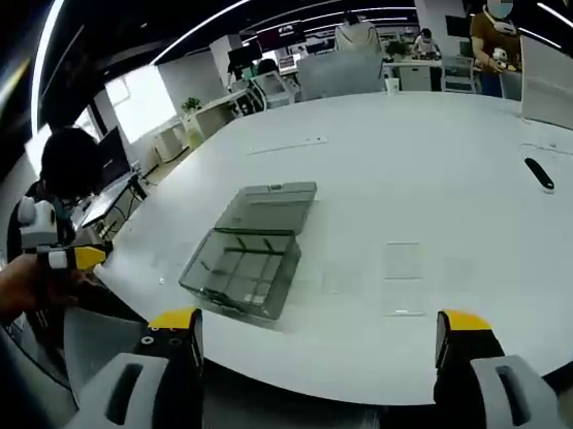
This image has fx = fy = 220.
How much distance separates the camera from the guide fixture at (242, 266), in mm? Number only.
342
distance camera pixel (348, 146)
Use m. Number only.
0.531
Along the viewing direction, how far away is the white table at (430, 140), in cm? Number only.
44.4
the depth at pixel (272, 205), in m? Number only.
0.398
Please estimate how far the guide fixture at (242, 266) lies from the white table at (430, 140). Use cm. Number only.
52.3
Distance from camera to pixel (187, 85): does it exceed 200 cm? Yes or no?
Yes.
